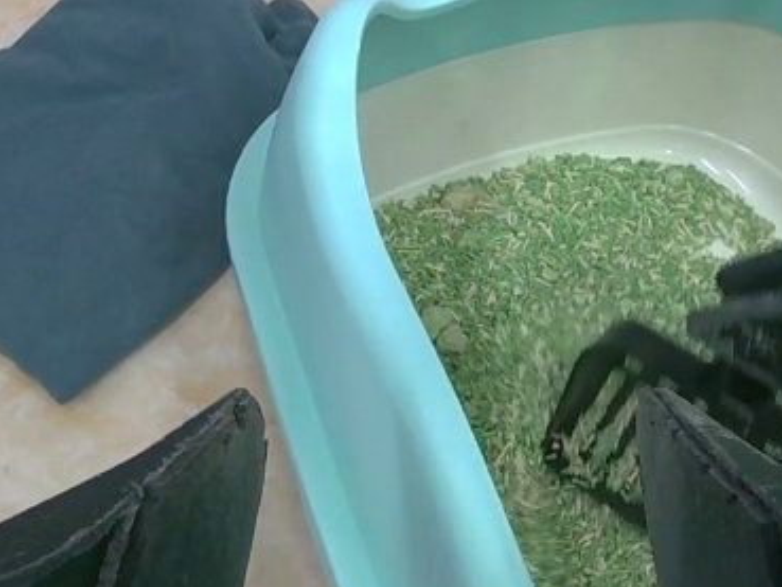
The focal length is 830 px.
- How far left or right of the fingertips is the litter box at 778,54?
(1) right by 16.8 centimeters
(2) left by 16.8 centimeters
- 1
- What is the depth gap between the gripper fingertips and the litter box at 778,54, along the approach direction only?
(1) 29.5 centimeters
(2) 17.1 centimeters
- 1
